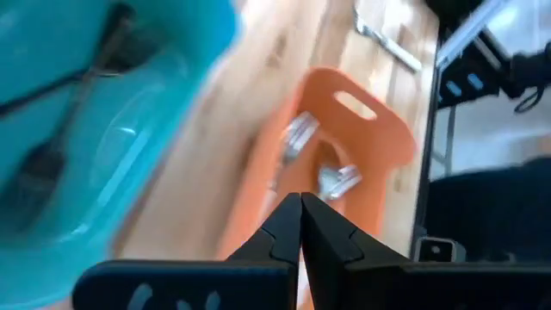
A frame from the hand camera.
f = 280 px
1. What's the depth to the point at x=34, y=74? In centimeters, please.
18.4 cm.
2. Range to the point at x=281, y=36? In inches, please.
11.8 in.
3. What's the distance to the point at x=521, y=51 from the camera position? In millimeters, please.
577 mm.
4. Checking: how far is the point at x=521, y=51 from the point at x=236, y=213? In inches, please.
27.6 in.
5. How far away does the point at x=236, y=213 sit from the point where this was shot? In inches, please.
8.8 in.
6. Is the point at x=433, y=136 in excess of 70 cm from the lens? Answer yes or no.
No.
